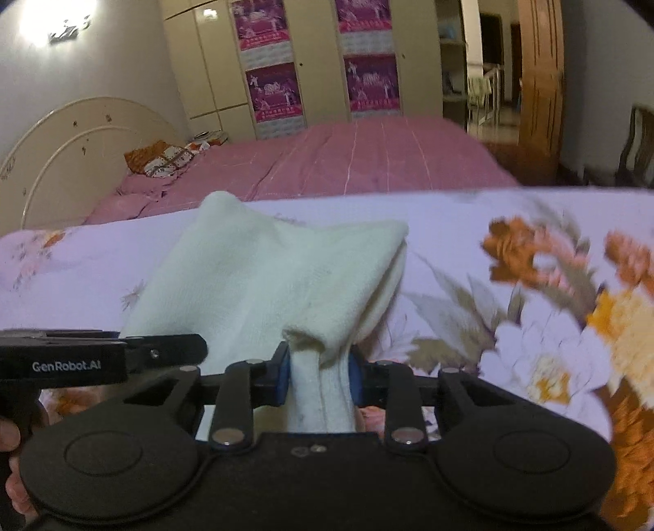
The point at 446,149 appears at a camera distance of 3.9 feet.
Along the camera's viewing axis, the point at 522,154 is 8.1 feet out.
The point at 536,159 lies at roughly 7.7 feet from the camera.
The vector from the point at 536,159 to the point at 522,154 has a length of 0.6 feet.
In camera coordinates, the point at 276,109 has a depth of 7.1 feet.
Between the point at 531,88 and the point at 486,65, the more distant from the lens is the point at 486,65.
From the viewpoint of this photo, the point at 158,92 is 5.8 feet away.
